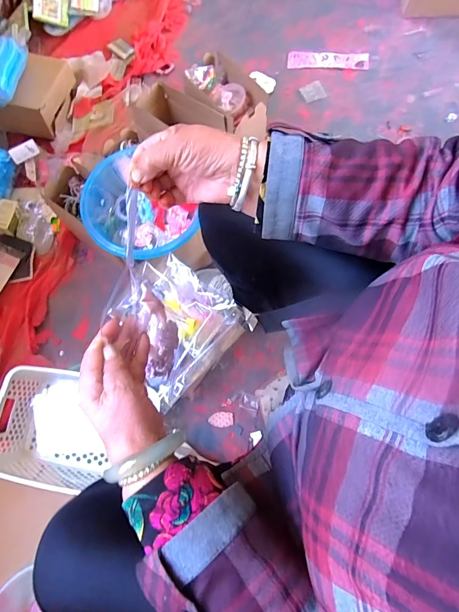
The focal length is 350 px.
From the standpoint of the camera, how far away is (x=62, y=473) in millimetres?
637

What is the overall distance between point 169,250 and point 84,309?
1.226ft

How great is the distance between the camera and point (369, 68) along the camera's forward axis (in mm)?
1068

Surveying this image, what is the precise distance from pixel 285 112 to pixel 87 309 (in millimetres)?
787

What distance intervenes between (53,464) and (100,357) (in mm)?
491

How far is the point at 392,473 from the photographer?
192 mm

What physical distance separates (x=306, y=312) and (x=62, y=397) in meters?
0.55

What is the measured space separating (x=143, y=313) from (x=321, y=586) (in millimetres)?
265

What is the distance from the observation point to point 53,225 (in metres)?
0.87

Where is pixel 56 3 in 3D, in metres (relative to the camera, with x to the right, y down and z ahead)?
(-0.560, -0.973, 1.104)

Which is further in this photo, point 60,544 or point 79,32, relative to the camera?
point 79,32

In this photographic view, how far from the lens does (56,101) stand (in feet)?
3.18

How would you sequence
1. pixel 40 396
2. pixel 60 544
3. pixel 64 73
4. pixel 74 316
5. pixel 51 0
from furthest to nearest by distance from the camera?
pixel 51 0, pixel 64 73, pixel 74 316, pixel 40 396, pixel 60 544

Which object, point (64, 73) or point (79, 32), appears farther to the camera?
point (79, 32)

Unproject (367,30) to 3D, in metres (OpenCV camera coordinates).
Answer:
(0.429, -0.861, 1.123)

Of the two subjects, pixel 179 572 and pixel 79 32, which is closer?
pixel 179 572

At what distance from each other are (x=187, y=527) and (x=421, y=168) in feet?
1.15

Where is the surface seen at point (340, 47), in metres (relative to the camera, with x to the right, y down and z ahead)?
(0.335, -0.789, 1.094)

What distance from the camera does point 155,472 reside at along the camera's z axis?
10.87 inches

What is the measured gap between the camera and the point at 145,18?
3.750 ft

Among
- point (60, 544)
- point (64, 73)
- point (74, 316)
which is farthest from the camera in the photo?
point (64, 73)

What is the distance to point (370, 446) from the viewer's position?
209 millimetres

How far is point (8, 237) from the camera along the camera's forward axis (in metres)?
0.88
